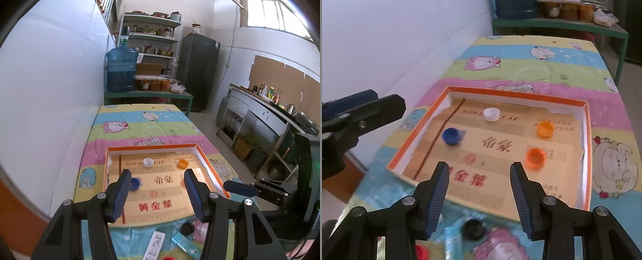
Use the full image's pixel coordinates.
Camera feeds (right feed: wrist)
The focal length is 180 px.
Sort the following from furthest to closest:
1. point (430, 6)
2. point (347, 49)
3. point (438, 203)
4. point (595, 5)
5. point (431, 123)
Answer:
point (595, 5) > point (430, 6) > point (431, 123) > point (347, 49) > point (438, 203)

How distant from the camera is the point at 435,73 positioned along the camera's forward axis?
49.5cm

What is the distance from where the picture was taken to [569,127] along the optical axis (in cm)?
29.5

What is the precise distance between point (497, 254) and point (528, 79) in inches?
14.93

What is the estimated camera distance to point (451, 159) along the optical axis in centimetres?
29.0

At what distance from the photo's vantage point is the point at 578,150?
25.8 cm

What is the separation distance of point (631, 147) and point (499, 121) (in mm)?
264

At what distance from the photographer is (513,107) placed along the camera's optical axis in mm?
357

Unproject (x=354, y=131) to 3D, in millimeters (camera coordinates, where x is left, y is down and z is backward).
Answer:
(78, 2, -89)

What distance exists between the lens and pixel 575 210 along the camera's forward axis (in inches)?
2.87

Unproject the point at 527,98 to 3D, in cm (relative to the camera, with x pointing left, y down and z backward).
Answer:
(-9.0, -6.0, -33.9)

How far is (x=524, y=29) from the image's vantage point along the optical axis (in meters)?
0.976

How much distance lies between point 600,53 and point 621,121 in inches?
71.61

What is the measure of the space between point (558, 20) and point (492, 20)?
379 millimetres

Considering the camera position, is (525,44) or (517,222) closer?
(517,222)

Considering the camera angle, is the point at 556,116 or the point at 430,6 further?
the point at 430,6

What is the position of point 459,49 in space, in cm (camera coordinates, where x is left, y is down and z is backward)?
(8.3, -29.3, -60.5)

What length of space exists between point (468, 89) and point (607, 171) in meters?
0.315

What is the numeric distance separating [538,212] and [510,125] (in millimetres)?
252

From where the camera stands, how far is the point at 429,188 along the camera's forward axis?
0.294 ft

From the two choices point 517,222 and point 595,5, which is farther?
point 595,5

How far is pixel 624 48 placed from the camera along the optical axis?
0.692 m

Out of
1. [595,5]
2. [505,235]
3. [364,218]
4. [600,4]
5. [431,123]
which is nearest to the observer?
[364,218]
